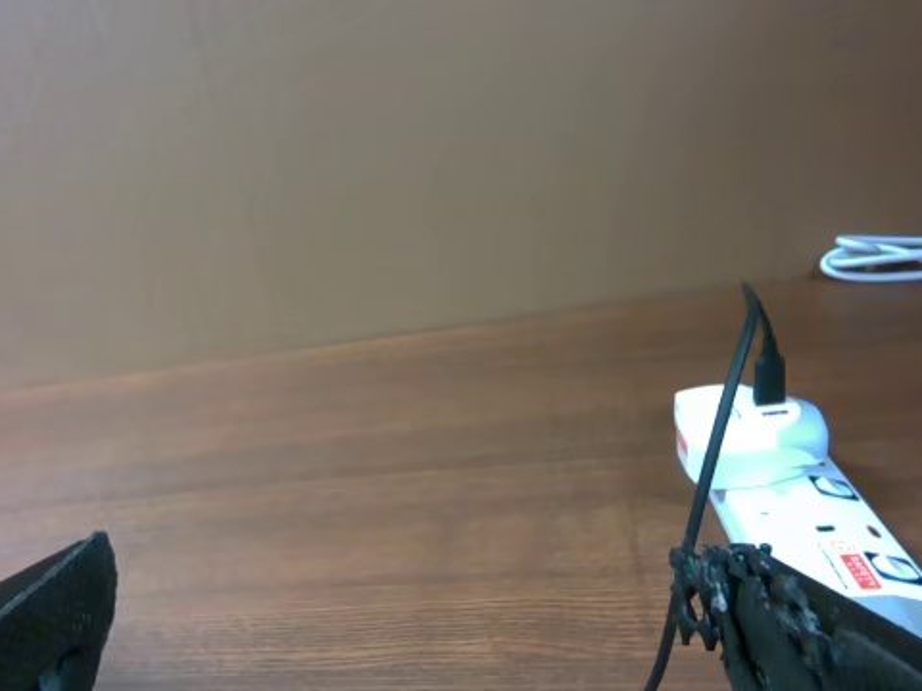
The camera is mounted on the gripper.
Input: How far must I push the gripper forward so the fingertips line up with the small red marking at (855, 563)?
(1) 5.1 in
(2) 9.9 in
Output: 1
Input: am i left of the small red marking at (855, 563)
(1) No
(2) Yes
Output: 2
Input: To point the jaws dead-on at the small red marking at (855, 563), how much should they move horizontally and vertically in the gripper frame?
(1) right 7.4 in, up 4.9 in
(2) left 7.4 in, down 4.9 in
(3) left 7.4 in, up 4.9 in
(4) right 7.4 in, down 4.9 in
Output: 4
